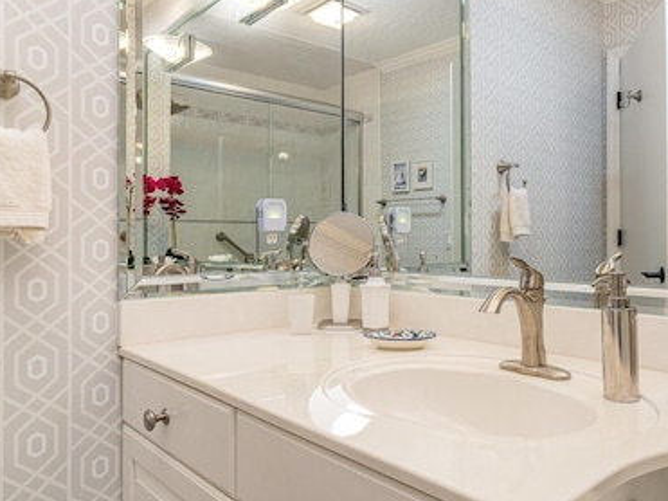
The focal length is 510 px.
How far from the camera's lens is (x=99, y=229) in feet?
3.95

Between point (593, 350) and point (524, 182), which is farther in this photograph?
point (524, 182)

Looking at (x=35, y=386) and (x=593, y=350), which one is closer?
(x=593, y=350)

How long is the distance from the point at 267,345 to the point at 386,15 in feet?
3.82

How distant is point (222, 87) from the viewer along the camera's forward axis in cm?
154

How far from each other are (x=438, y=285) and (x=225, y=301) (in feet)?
1.83

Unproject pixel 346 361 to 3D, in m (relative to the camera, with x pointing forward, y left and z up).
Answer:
(1.04, -0.03, -0.22)

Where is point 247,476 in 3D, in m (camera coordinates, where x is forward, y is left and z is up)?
(0.80, 0.12, -0.33)

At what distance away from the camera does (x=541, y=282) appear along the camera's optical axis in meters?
0.89

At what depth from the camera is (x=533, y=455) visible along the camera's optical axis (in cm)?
53

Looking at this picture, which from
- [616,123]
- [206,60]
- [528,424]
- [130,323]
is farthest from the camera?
[206,60]

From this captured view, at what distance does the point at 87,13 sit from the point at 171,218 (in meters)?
0.48

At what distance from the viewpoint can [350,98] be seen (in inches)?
68.1

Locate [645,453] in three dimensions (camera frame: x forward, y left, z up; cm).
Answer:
(51, -34, -22)

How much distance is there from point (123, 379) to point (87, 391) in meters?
0.07

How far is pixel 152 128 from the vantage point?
1351 mm

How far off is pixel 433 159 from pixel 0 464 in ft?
4.13

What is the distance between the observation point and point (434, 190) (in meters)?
1.57

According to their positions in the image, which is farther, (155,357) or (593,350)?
(155,357)

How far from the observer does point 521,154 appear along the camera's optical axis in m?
1.22

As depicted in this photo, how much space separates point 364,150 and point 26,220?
39.3 inches

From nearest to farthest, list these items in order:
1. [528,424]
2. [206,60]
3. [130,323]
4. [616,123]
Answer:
[528,424]
[616,123]
[130,323]
[206,60]

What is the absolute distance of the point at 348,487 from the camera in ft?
1.98
